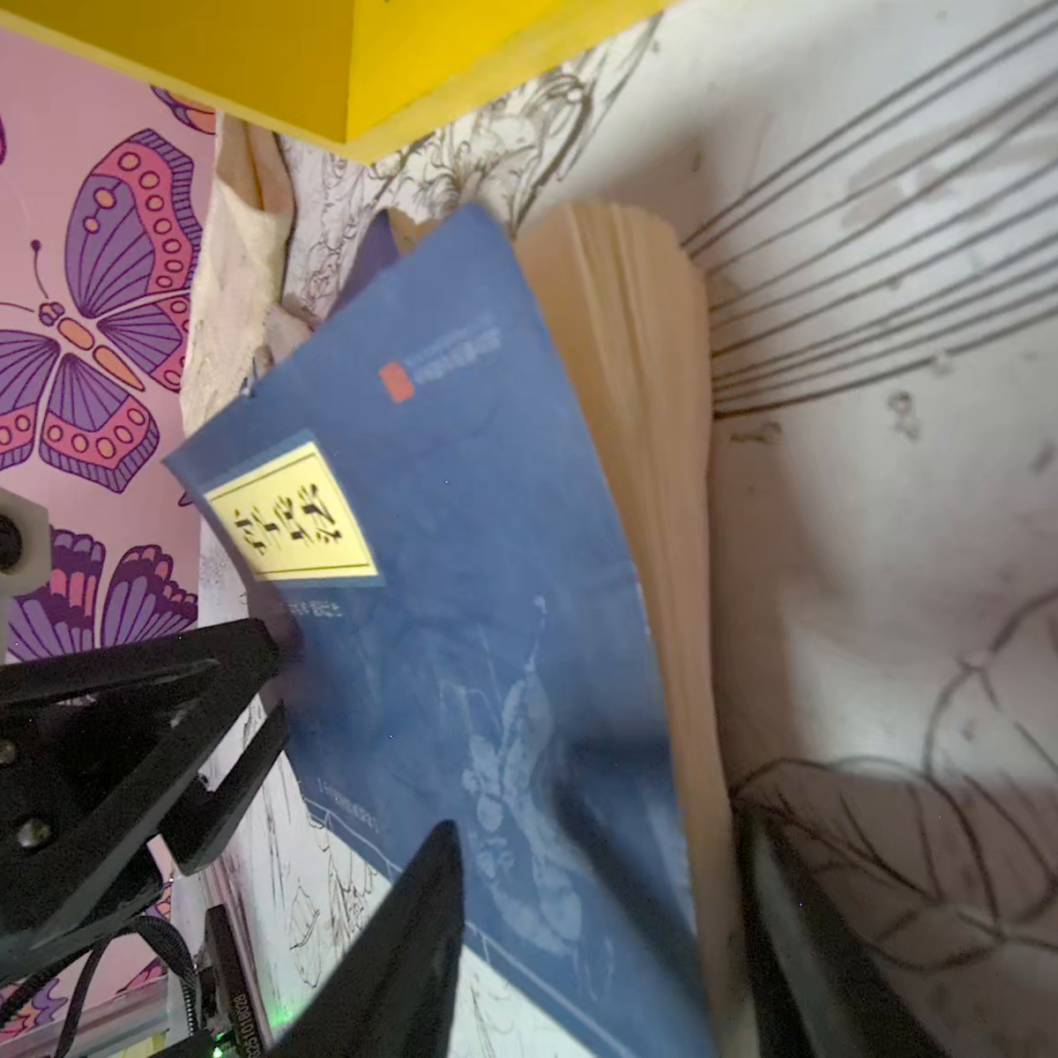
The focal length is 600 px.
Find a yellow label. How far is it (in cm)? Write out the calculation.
Pixel: (282, 509)
Edge pixels: (260, 466), (315, 578)
Size in pixels = sqrt((315 - 260)^2 + (578 - 466)^2) = 125 px
Physical size: about 3.0 cm
Depth = focal length * physical size / size in pixels = 600 * 3.0 / 125 = 14.4 cm
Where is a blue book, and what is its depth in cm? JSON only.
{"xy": [399, 487], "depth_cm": 10.7}
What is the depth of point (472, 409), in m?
0.087
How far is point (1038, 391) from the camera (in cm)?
6.9
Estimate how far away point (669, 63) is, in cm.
11.1
